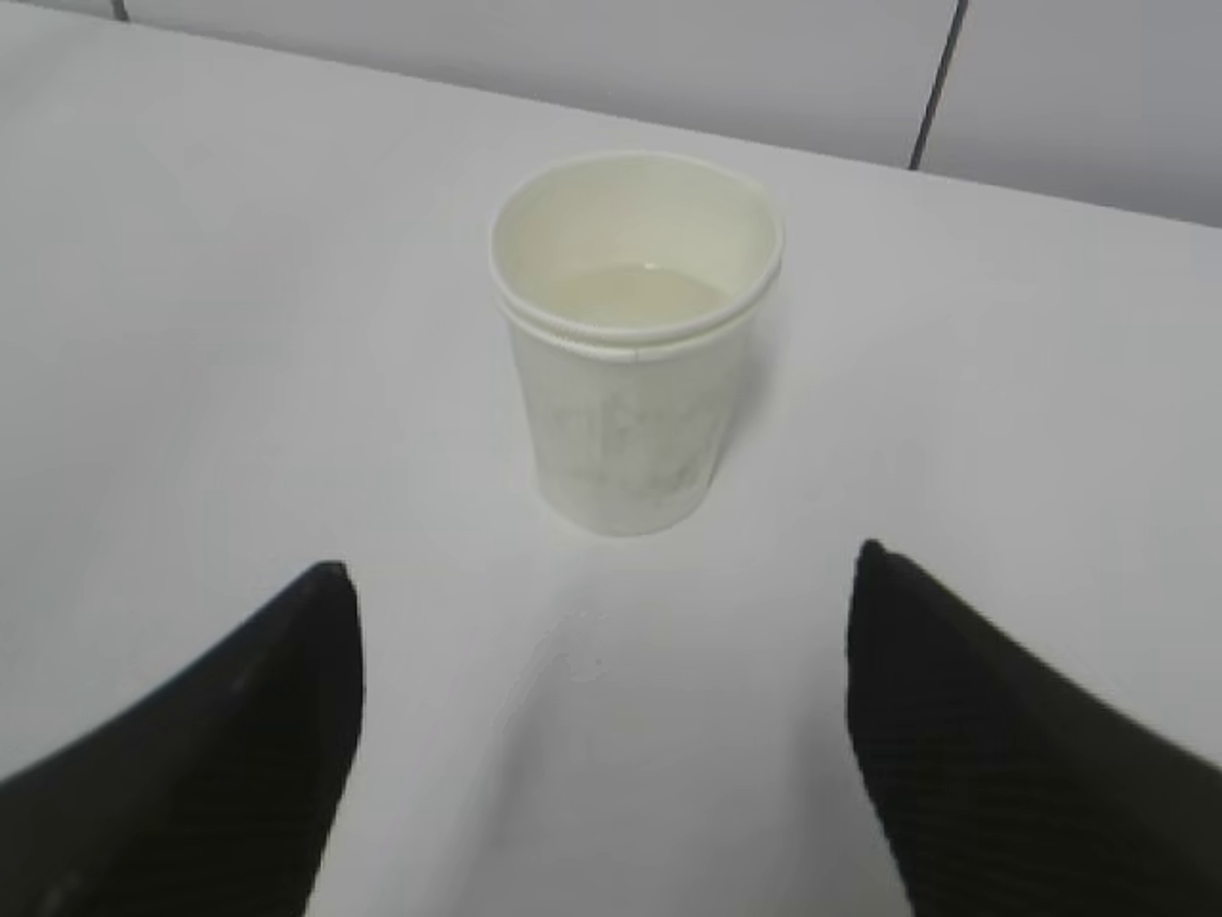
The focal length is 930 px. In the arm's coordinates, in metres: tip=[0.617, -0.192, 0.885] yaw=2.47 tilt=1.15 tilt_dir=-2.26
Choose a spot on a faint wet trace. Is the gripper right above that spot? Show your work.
Faint wet trace: at (575, 640)
Where the gripper would land: (583, 891)
Gap right in the picture ≈ -0.002 m
Gap up in the picture ≈ 0.062 m
Picture right, in the arm's axes = (cos(yaw), sin(yaw)) = (cos(2.47), sin(2.47)) = (-0.783, 0.622)
Picture up, in the arm's axes = (-sin(yaw), cos(yaw)) = (-0.622, -0.783)
Move = gap right × picture right + gap up × picture up = -0.002 × (-0.783, 0.622) + 0.062 × (-0.622, -0.783) = (-0.037, -0.050) m
New position = tip + move = (0.617, -0.192) + (-0.037, -0.050) = (0.580, -0.242) m
Distance to move = √((-0.037)² + (-0.050)²) = 0.062 m
Lined up (within 0.02 m)? 0.062 ≥ 0.02, so no
